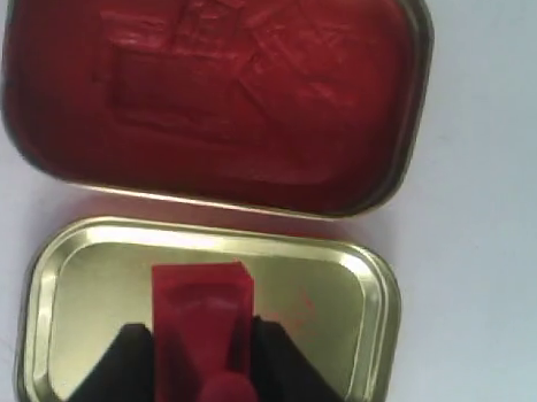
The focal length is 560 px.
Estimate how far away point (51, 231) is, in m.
0.204
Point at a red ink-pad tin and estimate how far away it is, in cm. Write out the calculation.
Pixel: (260, 86)
Opposite edges: (5, 54), (421, 100)
Size in the image = √((421 - 5)² + (100 - 54)²) = 419 px
Real size ≈ 14.0 cm
Depth = focal length · real size / size in the image = 560 · 14.0 / 419 = 18.7 cm
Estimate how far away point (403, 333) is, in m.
0.224
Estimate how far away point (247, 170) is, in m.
0.198
